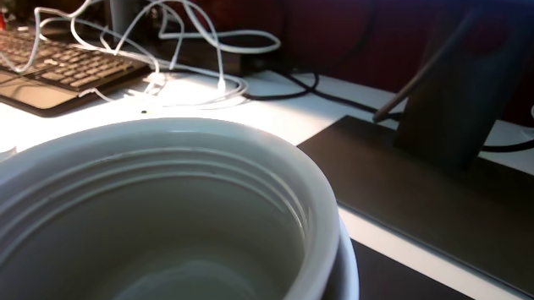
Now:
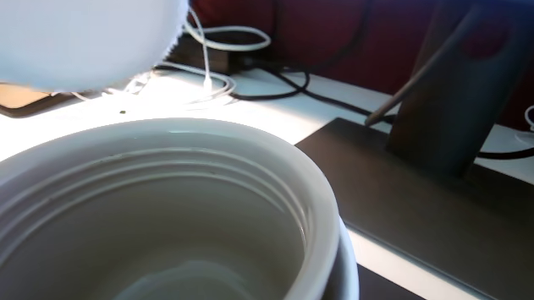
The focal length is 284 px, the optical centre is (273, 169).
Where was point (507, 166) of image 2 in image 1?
[510, 159]
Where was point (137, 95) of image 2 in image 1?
[156, 96]
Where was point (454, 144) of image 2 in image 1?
[459, 138]
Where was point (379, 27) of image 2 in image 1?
[386, 28]
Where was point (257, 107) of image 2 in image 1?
[268, 107]
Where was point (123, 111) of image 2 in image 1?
[144, 112]
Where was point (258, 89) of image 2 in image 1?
[269, 89]
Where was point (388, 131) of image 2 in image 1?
[395, 127]
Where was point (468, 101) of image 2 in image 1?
[471, 97]
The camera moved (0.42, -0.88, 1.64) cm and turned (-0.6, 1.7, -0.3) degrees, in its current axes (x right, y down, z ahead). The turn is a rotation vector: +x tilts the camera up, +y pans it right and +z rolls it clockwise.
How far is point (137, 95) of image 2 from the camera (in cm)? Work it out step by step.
Match in image 1: (156, 96)
Lens distortion: small
Without the rotation = (156, 96) rotated by (0.6, -1.7, 0.3) degrees = (146, 91)
Shift in x = 146 − 137 = 9 px, too small to triangulate
Depth by eye ≈ 36.1 cm
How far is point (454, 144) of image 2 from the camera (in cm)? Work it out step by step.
Match in image 1: (459, 138)
Lens distortion: small
Without the rotation = (459, 138) rotated by (0.6, -1.7, 0.3) degrees = (448, 137)
Shift in y = 137 − 144 = -7 px, too small to triangulate
Depth by eye ≈ 25.3 cm
